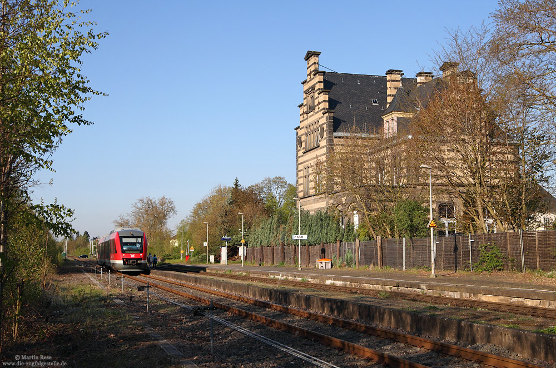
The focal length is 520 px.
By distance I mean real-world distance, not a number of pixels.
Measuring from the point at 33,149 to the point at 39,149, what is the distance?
0.33 ft

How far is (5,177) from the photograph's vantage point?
11.8 meters

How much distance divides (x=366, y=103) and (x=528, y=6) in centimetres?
3551

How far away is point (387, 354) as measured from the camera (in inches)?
355

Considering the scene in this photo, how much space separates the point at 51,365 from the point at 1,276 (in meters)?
2.05

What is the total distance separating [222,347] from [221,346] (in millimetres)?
194

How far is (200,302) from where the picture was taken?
2039 cm

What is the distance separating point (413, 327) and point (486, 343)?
2.05m

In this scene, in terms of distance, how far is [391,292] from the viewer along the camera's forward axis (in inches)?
866

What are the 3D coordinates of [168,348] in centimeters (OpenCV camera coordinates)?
(-221, 332, 1047)

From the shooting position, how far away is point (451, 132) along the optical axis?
101 ft

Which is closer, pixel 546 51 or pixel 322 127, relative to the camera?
pixel 546 51

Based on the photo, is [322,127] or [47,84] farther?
[322,127]

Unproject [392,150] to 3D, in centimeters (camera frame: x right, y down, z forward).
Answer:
(889, -262, 4038)

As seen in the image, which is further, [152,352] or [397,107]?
[397,107]

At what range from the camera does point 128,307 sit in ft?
62.2

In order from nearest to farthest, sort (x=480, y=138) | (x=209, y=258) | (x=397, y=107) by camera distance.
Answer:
(x=480, y=138) < (x=397, y=107) < (x=209, y=258)

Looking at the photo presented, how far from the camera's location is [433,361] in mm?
9266

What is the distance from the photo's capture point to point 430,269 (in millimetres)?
32812

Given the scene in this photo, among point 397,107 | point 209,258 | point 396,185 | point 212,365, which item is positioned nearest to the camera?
point 212,365

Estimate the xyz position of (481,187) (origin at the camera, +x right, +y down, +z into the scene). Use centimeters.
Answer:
(1209, 18, 3081)

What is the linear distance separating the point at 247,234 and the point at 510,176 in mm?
47214

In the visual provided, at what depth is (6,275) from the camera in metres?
10.0
